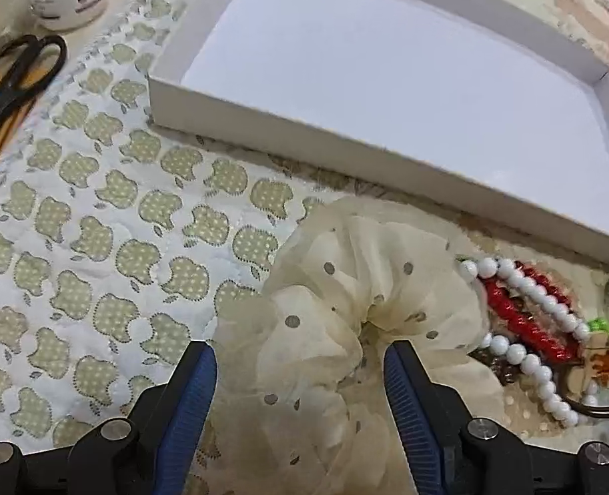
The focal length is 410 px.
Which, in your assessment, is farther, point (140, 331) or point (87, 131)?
point (87, 131)

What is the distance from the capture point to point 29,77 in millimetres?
187

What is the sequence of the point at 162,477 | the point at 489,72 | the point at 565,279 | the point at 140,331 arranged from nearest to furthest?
the point at 162,477, the point at 140,331, the point at 565,279, the point at 489,72

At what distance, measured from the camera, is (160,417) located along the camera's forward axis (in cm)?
8.1

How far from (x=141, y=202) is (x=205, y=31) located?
0.115 meters

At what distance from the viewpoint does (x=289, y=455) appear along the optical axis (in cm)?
12.0

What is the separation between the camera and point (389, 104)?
0.730ft

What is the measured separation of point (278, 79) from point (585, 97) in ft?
0.936

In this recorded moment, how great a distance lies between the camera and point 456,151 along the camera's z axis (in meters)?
0.219

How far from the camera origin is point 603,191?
0.242 m

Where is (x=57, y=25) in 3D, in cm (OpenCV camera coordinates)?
(-16.0, -14.4, 20.2)

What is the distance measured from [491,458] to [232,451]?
0.315ft

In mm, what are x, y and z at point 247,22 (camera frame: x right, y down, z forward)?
(-36, -143, 231)

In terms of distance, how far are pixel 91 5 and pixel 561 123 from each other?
0.345 m

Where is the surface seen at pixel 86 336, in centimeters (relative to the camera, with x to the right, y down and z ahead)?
(-8.6, 3.5, 14.4)

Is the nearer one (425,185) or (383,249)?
(383,249)

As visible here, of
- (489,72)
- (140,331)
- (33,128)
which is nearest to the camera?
(140,331)

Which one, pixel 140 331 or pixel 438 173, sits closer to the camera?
pixel 140 331

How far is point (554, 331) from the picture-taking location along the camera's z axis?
0.612 ft

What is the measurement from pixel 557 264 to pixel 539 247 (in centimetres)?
1.6

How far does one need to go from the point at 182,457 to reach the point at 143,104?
172mm

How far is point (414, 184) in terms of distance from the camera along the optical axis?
0.187 meters

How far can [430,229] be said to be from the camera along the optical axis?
0.195 metres
